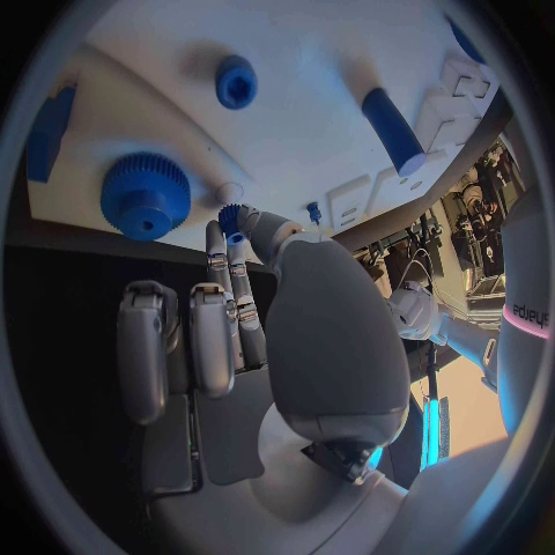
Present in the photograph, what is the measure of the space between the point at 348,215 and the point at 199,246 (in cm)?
21.2

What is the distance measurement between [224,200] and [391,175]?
18.3 centimetres

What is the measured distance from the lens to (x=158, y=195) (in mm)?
74

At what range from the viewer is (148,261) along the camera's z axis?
0.574ft

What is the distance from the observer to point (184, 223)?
0.131 meters

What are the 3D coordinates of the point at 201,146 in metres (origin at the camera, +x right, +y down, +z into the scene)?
(-0.042, -0.062, 0.074)

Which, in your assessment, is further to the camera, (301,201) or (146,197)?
(301,201)

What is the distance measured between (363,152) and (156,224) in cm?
16.7

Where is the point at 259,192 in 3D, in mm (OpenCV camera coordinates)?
(-12, -60, 130)

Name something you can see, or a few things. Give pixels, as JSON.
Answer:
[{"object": "small blue gear", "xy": [231, 217]}]

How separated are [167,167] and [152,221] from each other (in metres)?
0.029

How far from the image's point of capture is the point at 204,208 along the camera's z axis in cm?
12.4

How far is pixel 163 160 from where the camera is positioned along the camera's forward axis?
6.8cm

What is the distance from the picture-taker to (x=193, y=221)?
0.134 m

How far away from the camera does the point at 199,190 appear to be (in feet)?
0.341

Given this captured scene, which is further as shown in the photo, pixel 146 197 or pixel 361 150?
pixel 361 150

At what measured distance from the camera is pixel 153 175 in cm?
6.3

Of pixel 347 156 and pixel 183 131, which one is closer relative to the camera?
pixel 183 131
